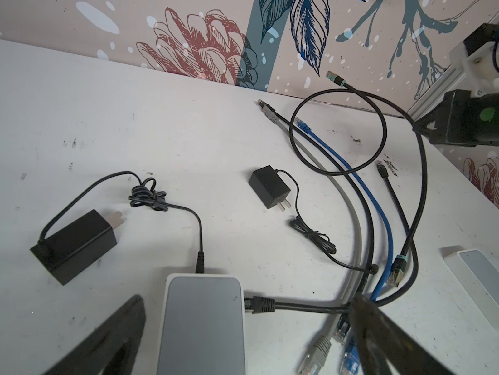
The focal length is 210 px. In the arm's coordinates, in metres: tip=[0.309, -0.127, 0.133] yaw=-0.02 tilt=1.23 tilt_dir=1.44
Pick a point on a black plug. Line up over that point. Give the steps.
Black plug: pixel (75, 246)
Where the gripper would land: (205, 343)
Gap right in the image ≈ -0.111 m
Gap up in the image ≈ 0.054 m
Image right, in the arm's axes = (cos(yaw), sin(yaw)) = (cos(-0.02), sin(-0.02)) = (1.000, -0.020)
Image up, in the arm's axes = (-sin(yaw), cos(yaw)) = (0.020, 1.000)
Move = gap right × image right + gap up × image up = -0.111 × (1.000, -0.020) + 0.054 × (0.020, 1.000) = (-0.110, 0.056) m
Target = tip + move = (0.309, -0.127) + (-0.110, 0.056) = (0.199, -0.071) m
Length of the move = √((-0.110)² + 0.056²) = 0.123 m
Lined up already (within 0.02 m)? 0.123 ≥ 0.02, so no
